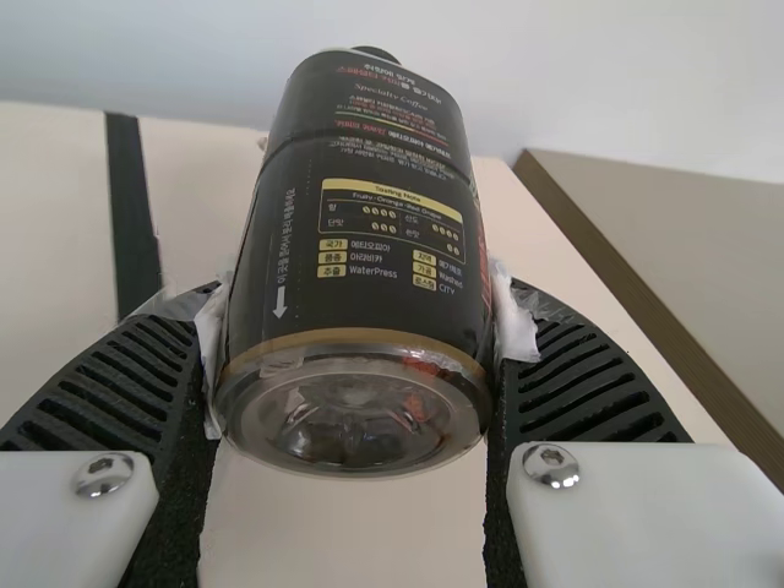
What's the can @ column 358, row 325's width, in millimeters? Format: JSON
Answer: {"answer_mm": 53}
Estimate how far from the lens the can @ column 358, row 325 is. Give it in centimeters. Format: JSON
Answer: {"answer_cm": 8.4}
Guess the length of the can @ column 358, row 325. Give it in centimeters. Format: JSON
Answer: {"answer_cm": 10.3}
